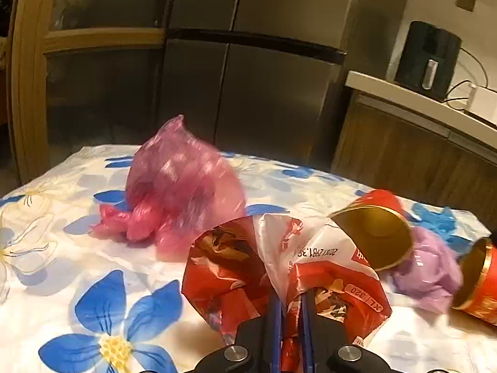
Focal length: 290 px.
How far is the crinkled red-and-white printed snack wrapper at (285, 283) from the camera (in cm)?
13.2
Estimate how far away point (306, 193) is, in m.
0.357
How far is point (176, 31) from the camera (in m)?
0.858
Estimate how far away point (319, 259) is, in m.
0.125
